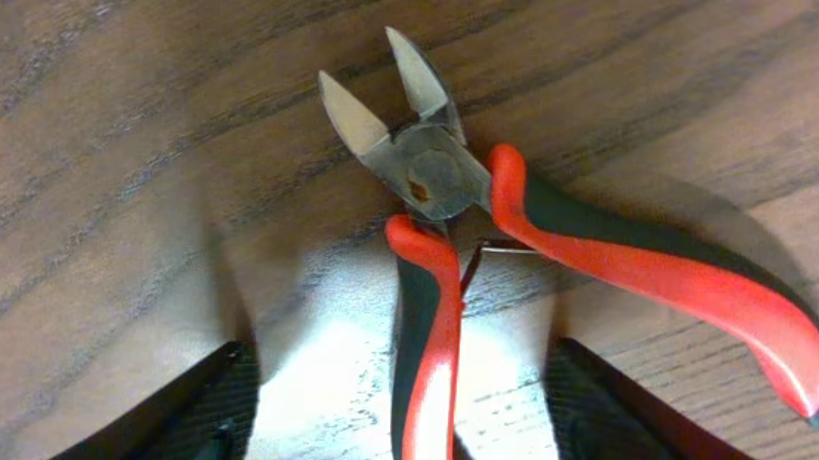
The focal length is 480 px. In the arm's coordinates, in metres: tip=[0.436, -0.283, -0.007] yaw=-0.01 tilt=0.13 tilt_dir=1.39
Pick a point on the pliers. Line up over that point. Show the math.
Pliers: pixel (642, 256)
Going straight down, the gripper lands at: (392, 379)
Offset right in the image ≈ 0.039 m
Offset up in the image ≈ 0.031 m
Image right, in the arm's axes = (cos(yaw), sin(yaw)) = (cos(-0.01), sin(-0.01)) = (1.000, -0.010)
Image up, in the arm's axes = (-sin(yaw), cos(yaw)) = (0.010, 1.000)
Move = offset right × image right + offset up × image up = 0.039 × (1.000, -0.010) + 0.031 × (0.010, 1.000) = (0.039, 0.031) m
Target = tip + move = (0.436, -0.283) + (0.039, 0.031) = (0.475, -0.252) m
Distance to move = √(0.039² + 0.031²) = 0.050 m
Lined up already (within 0.02 m)? 0.050 ≥ 0.02, so no
